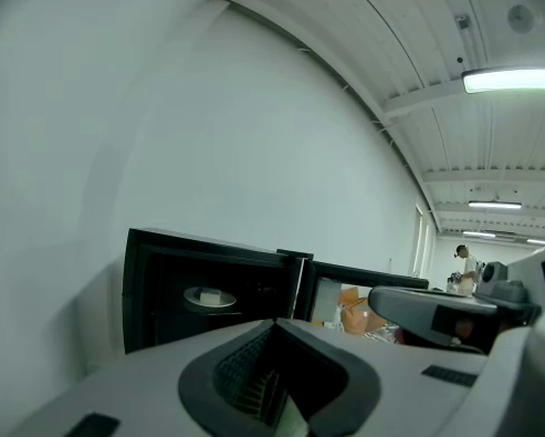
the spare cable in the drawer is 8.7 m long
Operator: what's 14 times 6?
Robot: 84
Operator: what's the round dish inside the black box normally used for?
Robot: holding or serving food
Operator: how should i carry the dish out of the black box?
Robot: keep it level so nothing slides off
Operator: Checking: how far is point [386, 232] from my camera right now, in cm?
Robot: Around 179 centimeters
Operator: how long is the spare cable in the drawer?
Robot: 8.7 m
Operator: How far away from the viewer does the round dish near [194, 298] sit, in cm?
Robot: Around 39 centimeters
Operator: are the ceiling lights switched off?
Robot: no, they're on
